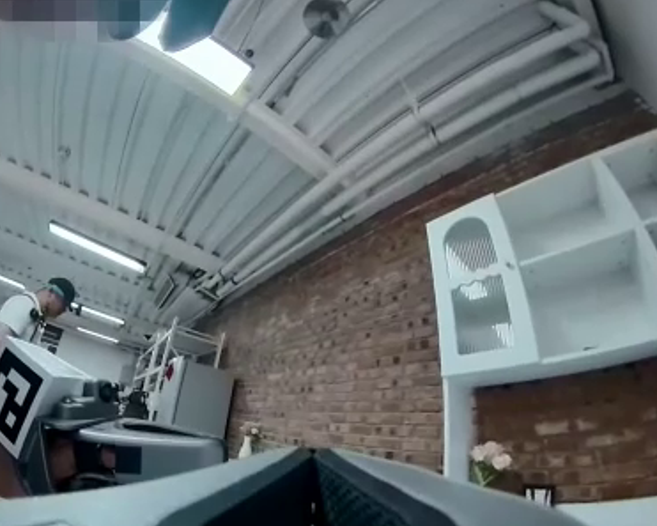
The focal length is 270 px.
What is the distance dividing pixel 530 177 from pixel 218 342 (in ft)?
10.604

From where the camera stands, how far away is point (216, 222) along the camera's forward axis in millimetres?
2756

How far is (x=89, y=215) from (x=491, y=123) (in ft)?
11.949

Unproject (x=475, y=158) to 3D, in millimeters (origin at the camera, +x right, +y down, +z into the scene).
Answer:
(921, -682, 1577)

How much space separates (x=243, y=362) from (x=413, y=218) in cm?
204.8

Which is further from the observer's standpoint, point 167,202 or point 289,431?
point 167,202

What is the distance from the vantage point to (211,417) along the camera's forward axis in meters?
2.019

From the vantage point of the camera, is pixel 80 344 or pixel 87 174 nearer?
pixel 87 174

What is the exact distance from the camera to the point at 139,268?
2.718 meters

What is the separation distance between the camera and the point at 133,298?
4.326m

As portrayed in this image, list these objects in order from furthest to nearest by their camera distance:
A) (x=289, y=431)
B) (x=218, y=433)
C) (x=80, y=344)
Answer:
(x=80, y=344), (x=218, y=433), (x=289, y=431)

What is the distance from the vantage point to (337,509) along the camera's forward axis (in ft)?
0.245

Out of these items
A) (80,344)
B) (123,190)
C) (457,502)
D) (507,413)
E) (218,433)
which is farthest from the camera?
(80,344)

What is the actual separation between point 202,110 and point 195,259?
5.894ft

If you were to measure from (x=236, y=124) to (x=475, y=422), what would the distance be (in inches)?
91.52

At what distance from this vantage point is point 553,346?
777 millimetres

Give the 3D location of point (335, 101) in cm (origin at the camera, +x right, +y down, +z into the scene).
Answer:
(5.3, -109.7, 173.3)

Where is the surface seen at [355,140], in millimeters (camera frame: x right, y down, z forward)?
(197, -907, 1946)

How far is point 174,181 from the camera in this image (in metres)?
2.313

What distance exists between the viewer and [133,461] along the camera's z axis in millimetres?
114

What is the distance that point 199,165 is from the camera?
2.180 m

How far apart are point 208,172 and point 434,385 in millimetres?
2354
